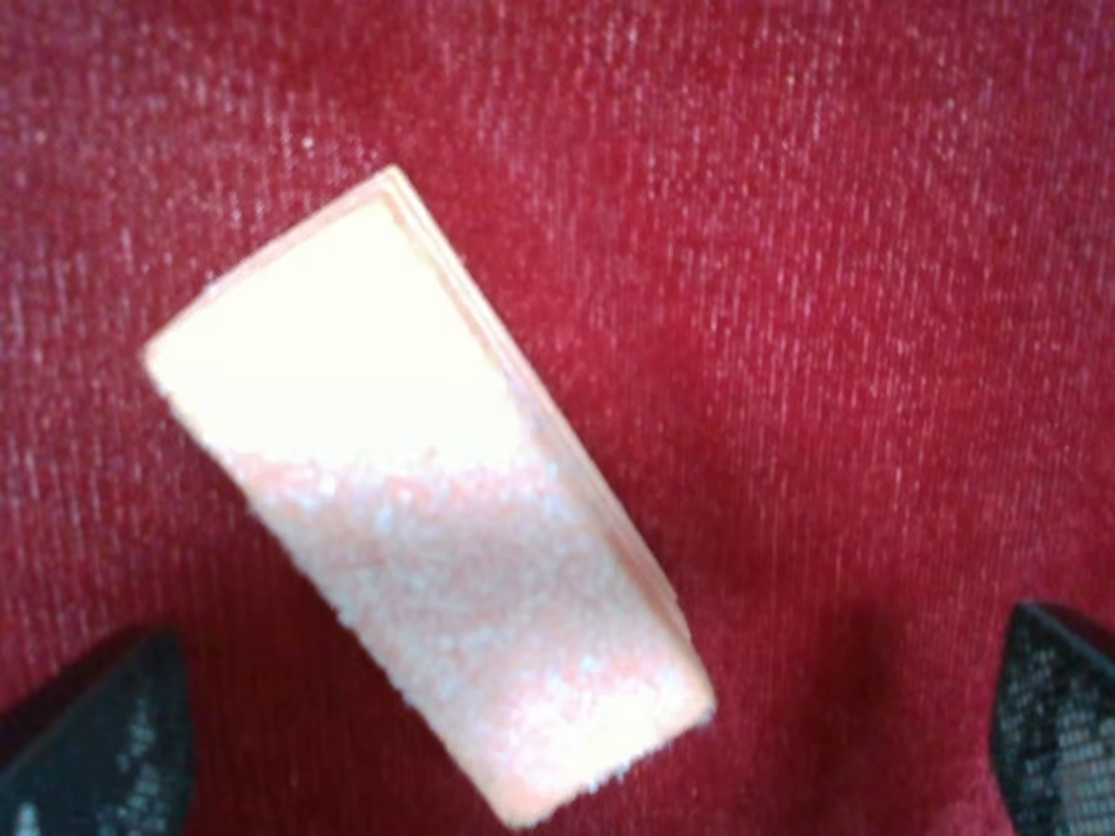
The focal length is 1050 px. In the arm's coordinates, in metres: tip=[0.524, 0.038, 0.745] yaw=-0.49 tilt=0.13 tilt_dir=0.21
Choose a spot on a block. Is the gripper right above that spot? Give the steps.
Block: at (345, 373)
Spot straight below the gripper: (595, 693)
Error right in the picture ≈ -0.025 m
Error up in the picture ≈ 0.041 m
Picture right, in the arm's axes = (cos(yaw), sin(yaw)) = (cos(-0.49), sin(-0.49)) = (0.882, -0.471)
Picture up, in the arm's axes = (-sin(yaw), cos(yaw)) = (0.471, 0.882)
Move = error right · picture right + error up · picture up = -0.025 · (0.882, -0.471) + 0.041 · (0.471, 0.882) = (-0.003, 0.048) m
Target = tip + move = (0.524, 0.038) + (-0.003, 0.048) = (0.521, 0.086) m
Distance to move = √((-0.003)² + 0.048²) = 0.048 m
Lined up (within 0.02 m)? 0.048 ≥ 0.02, so no
